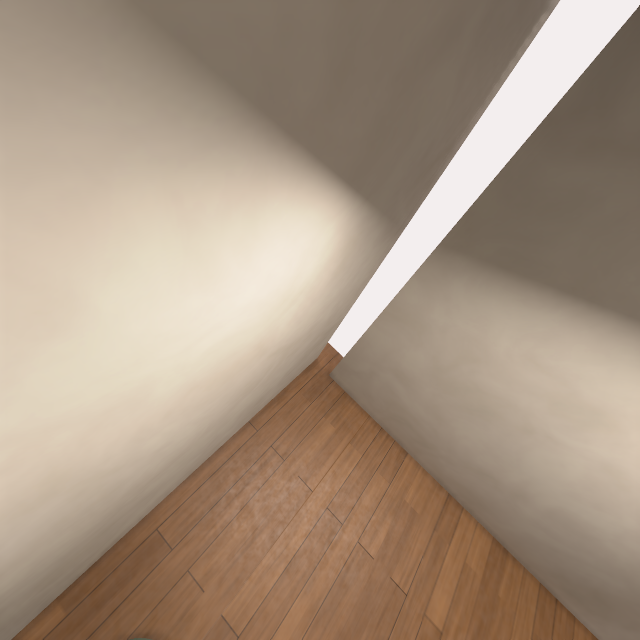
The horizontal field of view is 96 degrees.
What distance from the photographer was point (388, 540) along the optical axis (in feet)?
6.382

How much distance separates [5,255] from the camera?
0.237 metres

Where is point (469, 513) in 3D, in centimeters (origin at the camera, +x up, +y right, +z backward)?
(-150.4, 116.2, -221.7)

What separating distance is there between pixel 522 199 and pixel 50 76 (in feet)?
4.169

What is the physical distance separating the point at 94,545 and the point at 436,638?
200.6cm

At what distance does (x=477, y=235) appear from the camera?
1.185 m

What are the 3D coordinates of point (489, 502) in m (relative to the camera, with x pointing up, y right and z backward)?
(-1.281, 1.190, -2.002)

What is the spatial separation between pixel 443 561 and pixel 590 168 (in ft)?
7.901

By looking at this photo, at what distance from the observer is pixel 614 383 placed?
1.143 meters

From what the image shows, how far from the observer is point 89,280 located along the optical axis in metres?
0.311

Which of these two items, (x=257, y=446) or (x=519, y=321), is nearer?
(x=519, y=321)

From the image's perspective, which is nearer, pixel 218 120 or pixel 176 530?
pixel 218 120

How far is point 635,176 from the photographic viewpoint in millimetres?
838

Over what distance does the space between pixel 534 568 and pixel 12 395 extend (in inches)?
121.47

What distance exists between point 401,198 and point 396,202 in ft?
0.099

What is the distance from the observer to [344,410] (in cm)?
236.5

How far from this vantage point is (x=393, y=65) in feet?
1.456

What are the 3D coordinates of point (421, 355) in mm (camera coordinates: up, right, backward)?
(-213, 609, -1710)

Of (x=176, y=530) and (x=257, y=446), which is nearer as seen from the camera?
(x=176, y=530)

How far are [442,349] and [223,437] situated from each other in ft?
4.606

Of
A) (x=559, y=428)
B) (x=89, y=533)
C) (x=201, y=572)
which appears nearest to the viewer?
(x=89, y=533)

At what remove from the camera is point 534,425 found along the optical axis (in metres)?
1.468

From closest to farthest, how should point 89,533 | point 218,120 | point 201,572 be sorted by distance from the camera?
point 218,120 → point 89,533 → point 201,572
